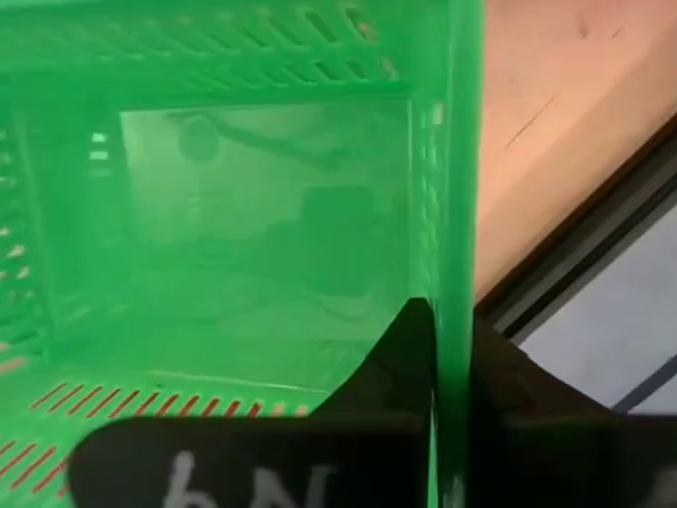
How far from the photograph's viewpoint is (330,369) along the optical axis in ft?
0.689

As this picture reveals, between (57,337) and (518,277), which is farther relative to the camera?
(57,337)

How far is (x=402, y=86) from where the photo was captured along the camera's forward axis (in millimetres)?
172

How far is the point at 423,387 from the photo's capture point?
0.066 metres

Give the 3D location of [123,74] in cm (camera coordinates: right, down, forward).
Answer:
(-8.5, -7.1, 18.9)

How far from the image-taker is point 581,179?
0.643 ft

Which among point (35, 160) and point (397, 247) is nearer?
point (397, 247)

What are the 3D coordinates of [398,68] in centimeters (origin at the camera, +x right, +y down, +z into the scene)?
(2.2, -6.7, 16.3)

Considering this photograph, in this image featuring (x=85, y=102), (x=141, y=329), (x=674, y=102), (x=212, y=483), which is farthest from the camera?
(x=141, y=329)

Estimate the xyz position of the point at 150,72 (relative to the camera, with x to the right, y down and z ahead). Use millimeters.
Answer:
(-73, -71, 186)

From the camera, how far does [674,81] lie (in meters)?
0.178

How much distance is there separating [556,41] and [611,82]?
3.1 cm

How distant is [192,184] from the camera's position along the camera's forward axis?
0.209 meters

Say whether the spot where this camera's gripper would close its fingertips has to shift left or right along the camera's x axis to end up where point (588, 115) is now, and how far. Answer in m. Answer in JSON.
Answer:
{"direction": "right", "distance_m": 0.085}

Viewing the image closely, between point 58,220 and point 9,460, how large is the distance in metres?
0.104

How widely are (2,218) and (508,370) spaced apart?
9.10 inches

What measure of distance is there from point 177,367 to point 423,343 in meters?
0.181

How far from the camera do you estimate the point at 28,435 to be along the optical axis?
196mm

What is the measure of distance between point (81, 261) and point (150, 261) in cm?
3.6

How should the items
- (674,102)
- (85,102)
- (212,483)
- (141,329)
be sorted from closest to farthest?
(212,483) < (674,102) < (85,102) < (141,329)

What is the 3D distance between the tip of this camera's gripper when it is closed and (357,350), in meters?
0.104

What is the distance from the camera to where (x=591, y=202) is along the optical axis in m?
0.199

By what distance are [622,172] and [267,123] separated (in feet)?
0.519

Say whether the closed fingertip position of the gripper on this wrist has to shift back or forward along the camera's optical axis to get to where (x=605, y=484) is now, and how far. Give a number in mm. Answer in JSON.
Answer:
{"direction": "back", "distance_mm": 73}

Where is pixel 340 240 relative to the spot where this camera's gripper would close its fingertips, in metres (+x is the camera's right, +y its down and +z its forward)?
(-0.019, -0.024, 0.093)

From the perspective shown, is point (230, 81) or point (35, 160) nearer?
point (230, 81)

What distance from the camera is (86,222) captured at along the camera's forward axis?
22.6cm
